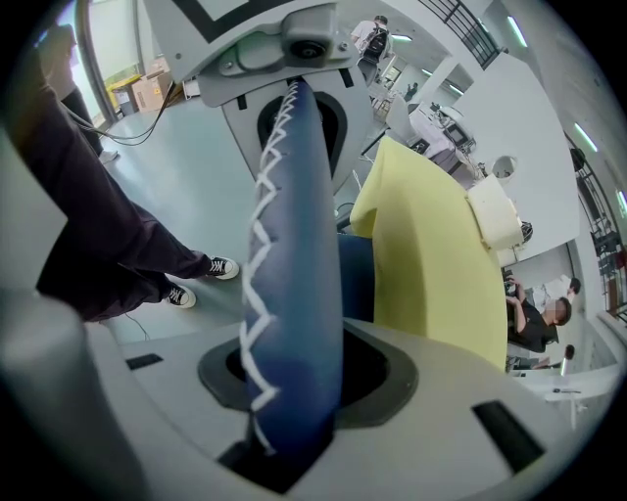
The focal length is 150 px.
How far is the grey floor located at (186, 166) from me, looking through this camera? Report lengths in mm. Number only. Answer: 976
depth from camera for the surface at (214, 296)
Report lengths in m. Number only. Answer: 0.760
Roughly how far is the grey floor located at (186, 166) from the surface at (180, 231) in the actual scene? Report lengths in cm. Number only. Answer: 64.8
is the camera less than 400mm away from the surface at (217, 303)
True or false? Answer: False.
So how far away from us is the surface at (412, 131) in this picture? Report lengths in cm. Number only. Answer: 90.3
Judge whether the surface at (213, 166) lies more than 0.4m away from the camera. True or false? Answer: True.
